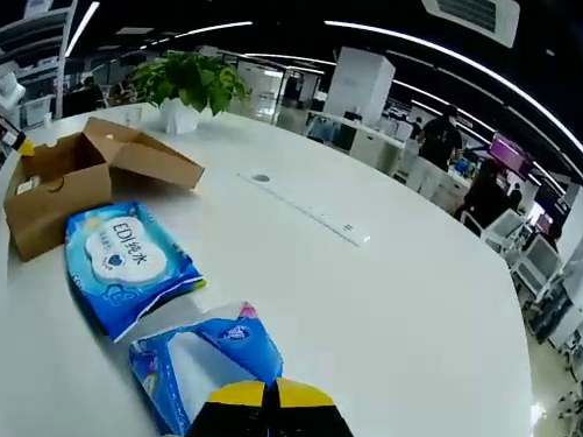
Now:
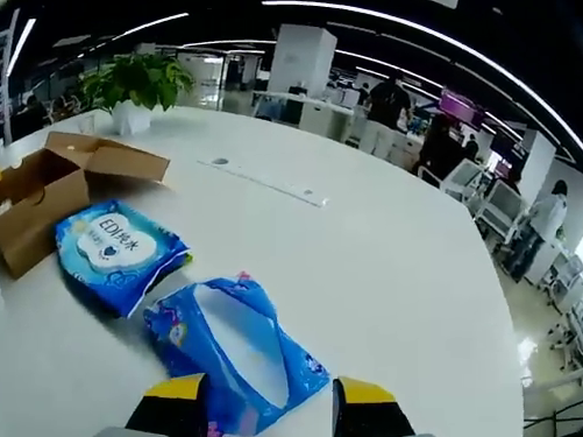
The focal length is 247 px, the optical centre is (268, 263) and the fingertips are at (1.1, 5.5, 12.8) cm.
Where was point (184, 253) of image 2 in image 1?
[193, 280]
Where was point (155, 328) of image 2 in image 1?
[135, 368]
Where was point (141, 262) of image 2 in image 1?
[144, 281]
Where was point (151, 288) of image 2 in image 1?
[148, 313]
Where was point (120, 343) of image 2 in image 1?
[109, 366]
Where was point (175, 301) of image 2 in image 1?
[152, 345]
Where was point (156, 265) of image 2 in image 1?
[159, 288]
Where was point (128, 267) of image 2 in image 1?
[130, 283]
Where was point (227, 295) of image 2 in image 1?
[212, 346]
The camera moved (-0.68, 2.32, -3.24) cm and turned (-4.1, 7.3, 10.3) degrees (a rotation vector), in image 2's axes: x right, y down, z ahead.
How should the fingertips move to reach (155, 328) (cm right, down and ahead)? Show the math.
Match in image 1: (135, 368)
Lens distortion: too large to triangulate
Depth by eye ~ 16.6 cm
Right of the camera ~ -8.5 cm
Down from the camera ~ 4.8 cm
From the fingertips = (right, down, depth) - fingertips = (-8.5, 4.8, 16.6) - (1.1, 5.5, 12.8) = (-9.6, -0.7, 3.8) cm
Between the fingers? no
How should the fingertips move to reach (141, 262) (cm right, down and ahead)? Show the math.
Match in image 1: (144, 281)
Lens distortion: significant, but it mostly cancels in the depth
Corrected for the turn = (144, 281) rotated by (4.1, -7.3, -10.3) degrees = (107, 290)
Parallax in x = 107 - 141 = -34 px
Pixels from centre = 107 - 268 = -161 px
Depth = (focal length * move right - pixels from centre * move ahead) / parallax = (247 * (-0.68) - (-161) * (-3.24)) / (-34) = (-167.96 - 521.64) / (-34) = -689.6 / (-34) = 20.3 cm
Right of the camera ~ -11.6 cm
Down from the camera ~ -0.1 cm
From the fingertips = (right, down, depth) - fingertips = (-11.6, -0.1, 20.3) - (1.1, 5.5, 12.8) = (-12.7, -5.6, 7.5) cm
Between the fingers? no
